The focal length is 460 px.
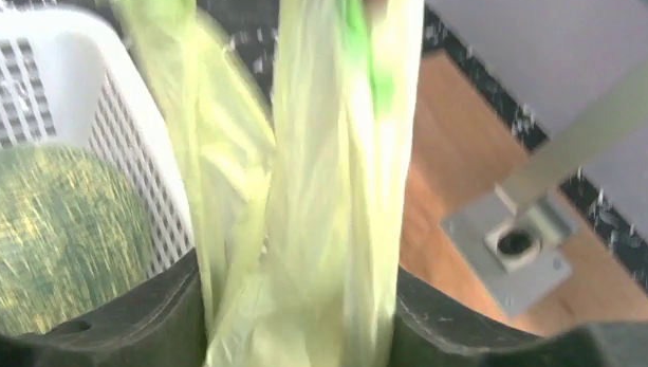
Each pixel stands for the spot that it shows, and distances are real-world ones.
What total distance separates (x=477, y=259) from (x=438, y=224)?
0.145 feet

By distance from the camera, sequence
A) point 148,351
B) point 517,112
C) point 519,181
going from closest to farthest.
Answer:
point 148,351, point 519,181, point 517,112

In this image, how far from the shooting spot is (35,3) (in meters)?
0.413

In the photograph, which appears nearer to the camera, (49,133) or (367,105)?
(367,105)

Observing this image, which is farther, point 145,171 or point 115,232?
point 145,171

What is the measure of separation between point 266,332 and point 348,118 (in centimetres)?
5.1

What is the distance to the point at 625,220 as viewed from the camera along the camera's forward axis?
520mm

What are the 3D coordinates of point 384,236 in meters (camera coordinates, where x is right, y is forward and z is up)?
(0.012, 0.091, -0.010)

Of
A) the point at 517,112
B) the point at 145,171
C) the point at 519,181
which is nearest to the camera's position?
the point at 145,171

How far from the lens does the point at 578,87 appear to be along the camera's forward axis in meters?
0.517

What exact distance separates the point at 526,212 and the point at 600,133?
88 millimetres

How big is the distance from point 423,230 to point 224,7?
1.029 feet

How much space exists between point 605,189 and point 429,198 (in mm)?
238

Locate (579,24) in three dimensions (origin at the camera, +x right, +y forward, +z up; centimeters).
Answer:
(26.7, 49.6, 16.6)

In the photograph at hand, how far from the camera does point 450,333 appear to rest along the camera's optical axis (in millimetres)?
73

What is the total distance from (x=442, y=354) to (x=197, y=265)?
68mm

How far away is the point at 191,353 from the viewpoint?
0.098 meters

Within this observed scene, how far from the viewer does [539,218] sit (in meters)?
0.373

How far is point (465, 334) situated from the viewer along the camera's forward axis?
7.2cm

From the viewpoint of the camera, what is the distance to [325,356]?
3.91 inches

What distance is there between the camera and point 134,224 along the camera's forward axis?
0.239 m

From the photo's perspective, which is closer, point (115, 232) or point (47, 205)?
point (47, 205)

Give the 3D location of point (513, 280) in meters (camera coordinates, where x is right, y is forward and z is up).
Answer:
(0.164, 0.410, -0.085)
